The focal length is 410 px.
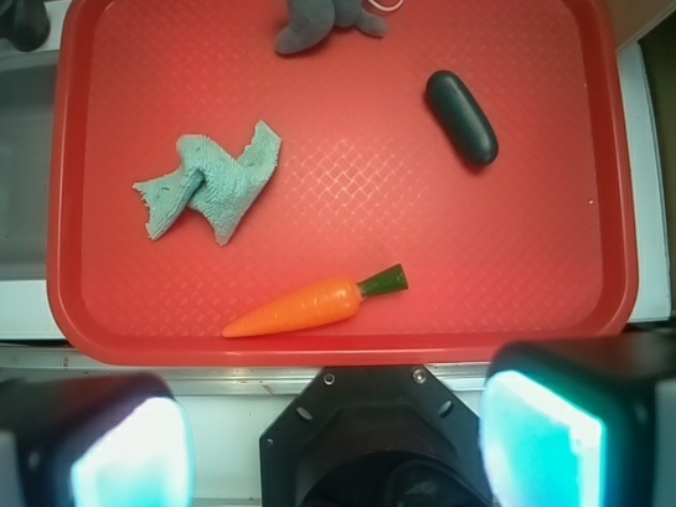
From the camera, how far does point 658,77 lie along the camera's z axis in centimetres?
31.5

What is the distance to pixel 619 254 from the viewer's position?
28.9 cm

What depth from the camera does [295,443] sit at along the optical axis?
254mm

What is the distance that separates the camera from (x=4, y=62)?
30.5 centimetres

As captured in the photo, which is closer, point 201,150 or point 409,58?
point 201,150

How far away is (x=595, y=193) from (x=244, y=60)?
283 millimetres

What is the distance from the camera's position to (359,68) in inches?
11.99

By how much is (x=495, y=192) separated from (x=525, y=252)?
0.049 meters

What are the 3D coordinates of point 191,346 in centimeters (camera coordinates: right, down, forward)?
(-10.0, 6.3, 27.6)

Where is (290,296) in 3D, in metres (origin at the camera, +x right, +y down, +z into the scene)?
(-0.032, 0.029, 0.274)

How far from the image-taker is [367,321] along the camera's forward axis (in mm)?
288

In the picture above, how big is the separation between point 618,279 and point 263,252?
0.258 metres

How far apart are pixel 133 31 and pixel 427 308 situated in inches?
12.07

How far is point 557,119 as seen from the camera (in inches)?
11.98

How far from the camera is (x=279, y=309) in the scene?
0.891ft

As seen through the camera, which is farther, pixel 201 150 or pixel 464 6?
pixel 464 6

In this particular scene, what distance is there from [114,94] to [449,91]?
0.248 meters

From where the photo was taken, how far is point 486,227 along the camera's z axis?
0.296 metres

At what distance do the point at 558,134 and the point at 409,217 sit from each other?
133 millimetres

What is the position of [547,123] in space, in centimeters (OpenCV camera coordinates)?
(15.9, -9.9, 30.4)
